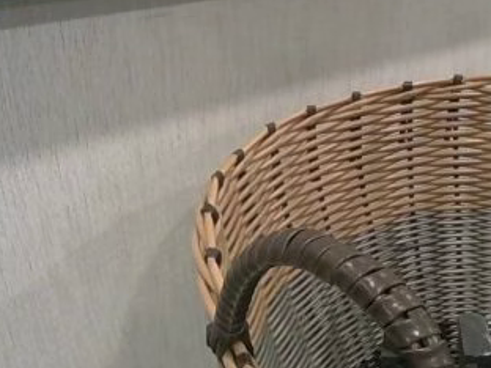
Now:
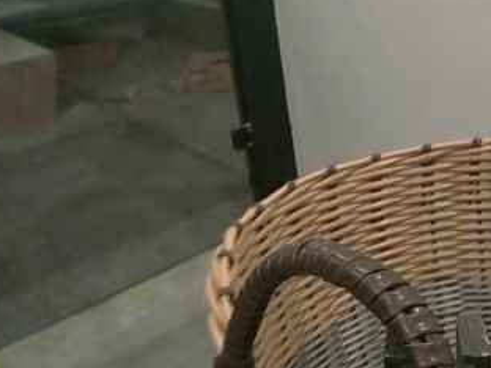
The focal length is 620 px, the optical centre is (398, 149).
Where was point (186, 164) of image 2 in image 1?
hidden
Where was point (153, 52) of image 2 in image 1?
out of view
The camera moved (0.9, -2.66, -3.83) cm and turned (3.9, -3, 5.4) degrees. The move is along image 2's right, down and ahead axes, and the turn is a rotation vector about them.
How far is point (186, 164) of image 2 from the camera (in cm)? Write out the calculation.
Same point in image 1: hidden, so can't triangulate
Estimated depth ≈ 197.4 cm
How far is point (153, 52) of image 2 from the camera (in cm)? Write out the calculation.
Same point in image 1: out of view, so can't triangulate
Estimated depth ≈ 180.6 cm
